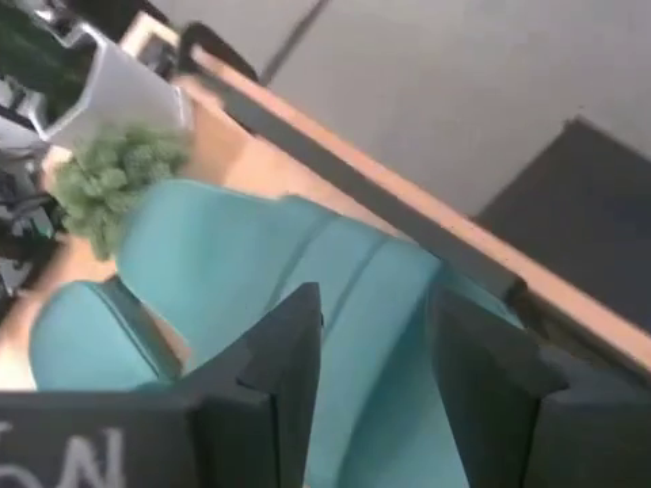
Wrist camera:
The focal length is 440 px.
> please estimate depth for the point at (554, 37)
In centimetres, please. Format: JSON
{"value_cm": 126.0}
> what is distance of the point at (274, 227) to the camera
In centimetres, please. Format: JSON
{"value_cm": 19.6}
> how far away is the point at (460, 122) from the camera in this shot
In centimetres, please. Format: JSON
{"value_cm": 132.9}
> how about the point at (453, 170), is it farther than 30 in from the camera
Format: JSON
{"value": true}
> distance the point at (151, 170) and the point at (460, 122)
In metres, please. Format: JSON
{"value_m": 1.107}
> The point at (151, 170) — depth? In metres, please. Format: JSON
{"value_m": 0.432}
